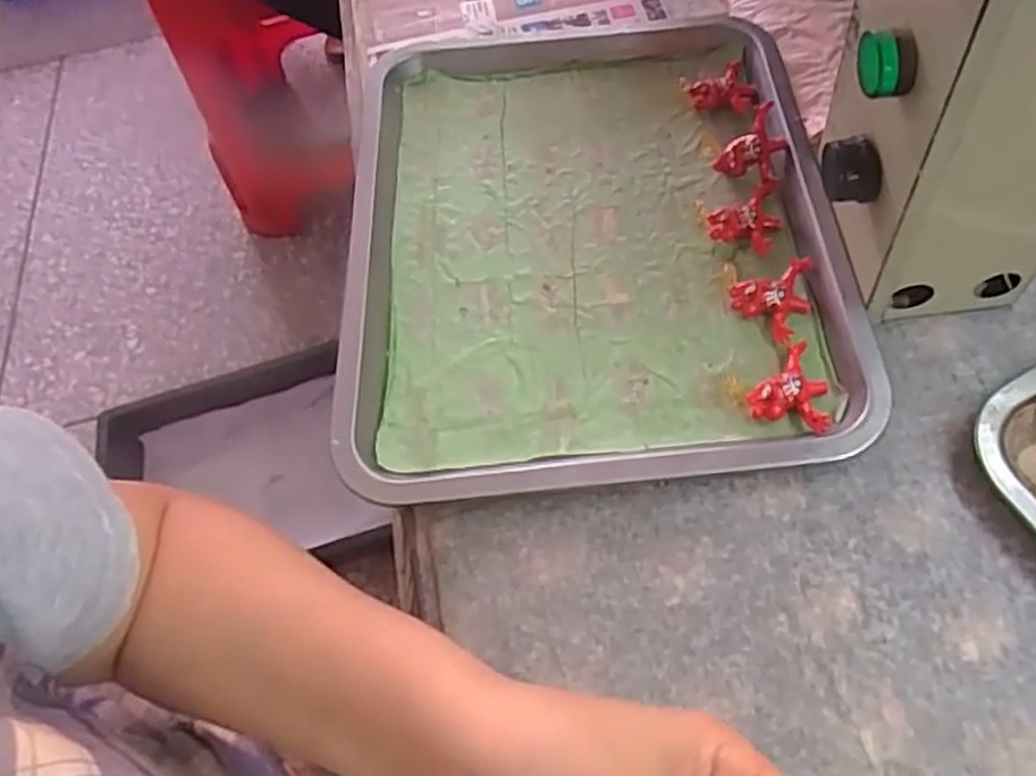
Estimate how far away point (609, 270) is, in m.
0.45
